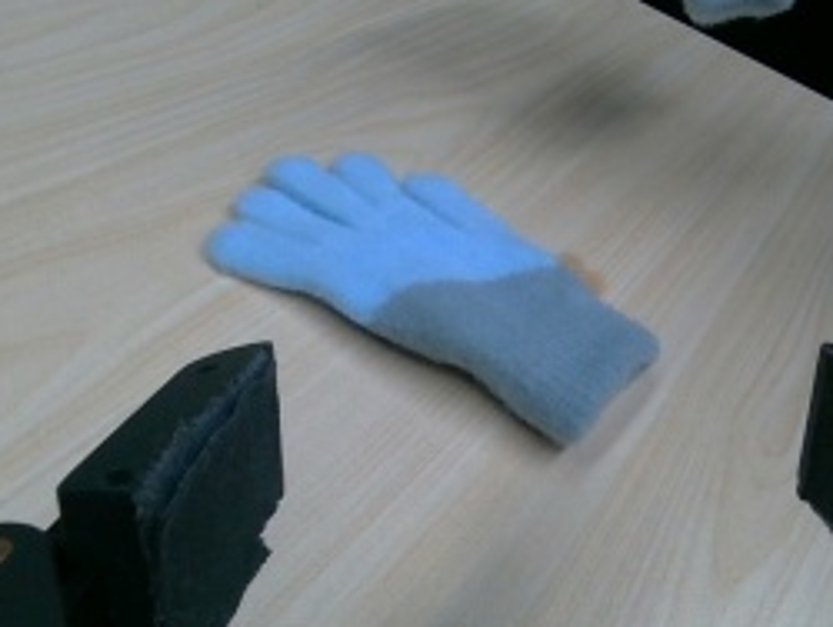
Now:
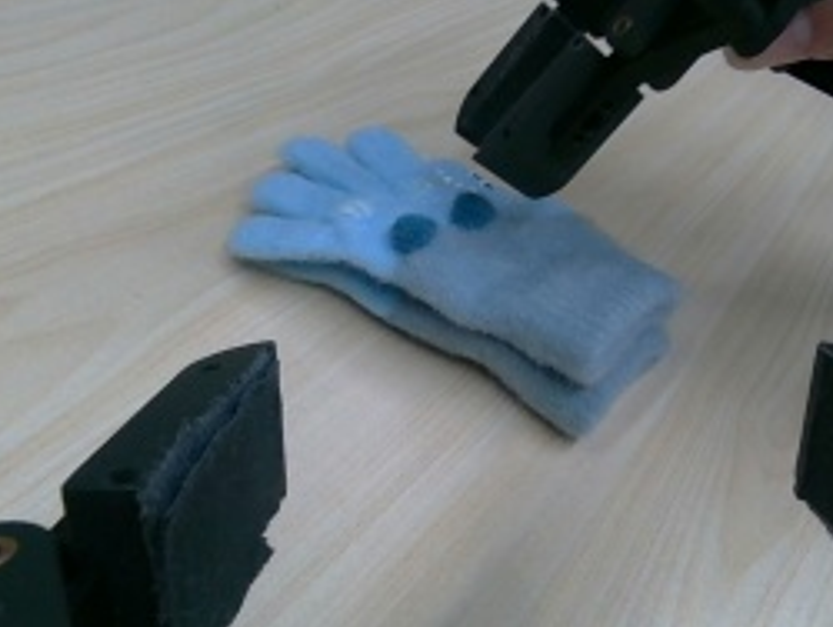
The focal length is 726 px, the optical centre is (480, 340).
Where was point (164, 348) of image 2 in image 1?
[137, 360]
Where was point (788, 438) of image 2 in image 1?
[780, 446]
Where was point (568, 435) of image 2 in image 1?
[557, 443]
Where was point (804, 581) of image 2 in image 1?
[798, 596]
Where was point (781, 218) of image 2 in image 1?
[773, 219]
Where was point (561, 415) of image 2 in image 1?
[550, 422]
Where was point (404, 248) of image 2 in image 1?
moved
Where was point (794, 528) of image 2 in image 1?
[788, 541]
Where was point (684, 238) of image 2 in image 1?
[675, 240]
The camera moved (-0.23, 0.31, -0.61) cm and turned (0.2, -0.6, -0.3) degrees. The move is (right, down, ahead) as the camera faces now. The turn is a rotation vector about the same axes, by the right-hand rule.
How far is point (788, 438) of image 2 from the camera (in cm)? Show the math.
In image 1: (780, 446)
Lens distortion: small
With the camera's turn undone = (780, 446) rotated by (-0.2, 0.6, 0.3) degrees = (789, 451)
Shift in y = 451 - 438 = 13 px
Pixels from centre = 451 - 340 = 111 px
Depth = (focal length * move down - pixels from centre * move ahead) / shift = (726 * 0.31 - 111 * (-0.61)) / 13 = (225.06 - (-67.71)) / 13 = 292.77 / 13 = 22.5 cm
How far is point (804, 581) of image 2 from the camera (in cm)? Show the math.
In image 1: (798, 596)
Lens distortion: small
With the camera's turn undone = (798, 596) rotated by (-0.2, 0.6, 0.3) degrees = (806, 602)
Shift in y = 602 - 581 = 21 px
Pixels from centre = 602 - 340 = 262 px
Depth = (focal length * move down - pixels from centre * move ahead) / shift = (726 * 0.31 - 262 * (-0.61)) / 21 = (225.06 - (-159.82)) / 21 = 384.88 / 21 = 18.3 cm
